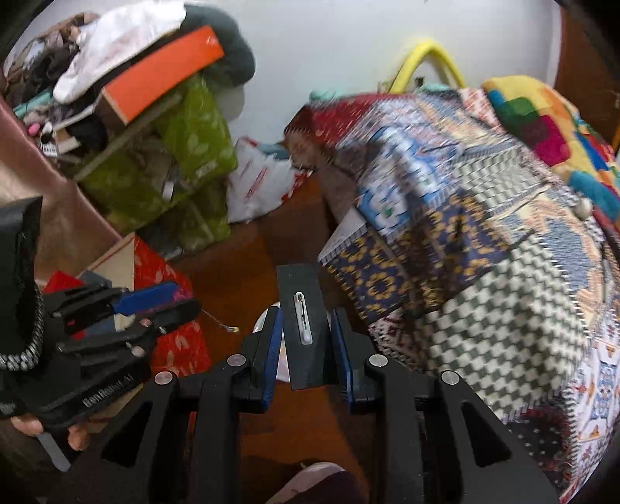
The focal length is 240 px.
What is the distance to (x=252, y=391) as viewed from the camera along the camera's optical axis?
7.0 cm

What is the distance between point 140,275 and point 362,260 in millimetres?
533

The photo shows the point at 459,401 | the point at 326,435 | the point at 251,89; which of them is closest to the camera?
the point at 459,401

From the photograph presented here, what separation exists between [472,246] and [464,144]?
182 mm

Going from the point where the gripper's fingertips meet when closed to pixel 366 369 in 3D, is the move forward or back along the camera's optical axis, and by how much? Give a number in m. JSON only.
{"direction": "back", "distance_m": 0.056}

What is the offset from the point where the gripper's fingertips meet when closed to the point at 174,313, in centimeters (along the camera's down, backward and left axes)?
(0.2, -1.4, 8.9)

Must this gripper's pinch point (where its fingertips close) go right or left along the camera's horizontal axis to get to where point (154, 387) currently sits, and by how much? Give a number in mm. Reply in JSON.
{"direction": "left", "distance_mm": 50}

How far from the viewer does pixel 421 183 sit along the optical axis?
0.260 metres

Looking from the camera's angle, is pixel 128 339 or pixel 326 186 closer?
pixel 128 339

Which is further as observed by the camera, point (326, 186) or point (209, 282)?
point (209, 282)

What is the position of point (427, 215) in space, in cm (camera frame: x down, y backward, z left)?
(-5.0, -26.3, -15.4)

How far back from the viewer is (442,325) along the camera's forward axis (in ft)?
0.797

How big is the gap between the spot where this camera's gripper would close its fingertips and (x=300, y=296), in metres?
0.015

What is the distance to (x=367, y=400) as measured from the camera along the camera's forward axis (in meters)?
0.062

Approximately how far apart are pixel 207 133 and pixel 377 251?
47.3 centimetres

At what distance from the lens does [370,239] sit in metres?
0.325

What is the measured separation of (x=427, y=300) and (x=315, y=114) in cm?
38.2

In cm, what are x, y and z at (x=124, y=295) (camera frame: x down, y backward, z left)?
(3.0, -14.5, 13.7)

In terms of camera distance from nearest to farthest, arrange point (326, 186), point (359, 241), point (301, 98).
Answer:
point (359, 241) → point (326, 186) → point (301, 98)

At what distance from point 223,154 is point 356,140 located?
0.376 meters

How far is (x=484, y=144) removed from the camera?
28.7cm

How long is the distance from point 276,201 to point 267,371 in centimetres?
88.1

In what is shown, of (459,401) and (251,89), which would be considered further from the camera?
(251,89)

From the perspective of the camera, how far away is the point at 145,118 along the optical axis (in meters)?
0.375

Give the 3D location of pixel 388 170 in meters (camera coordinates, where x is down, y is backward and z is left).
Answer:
(-0.112, -0.284, -0.113)

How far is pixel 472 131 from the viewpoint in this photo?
32.2 centimetres

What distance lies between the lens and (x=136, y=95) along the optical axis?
0.273 metres
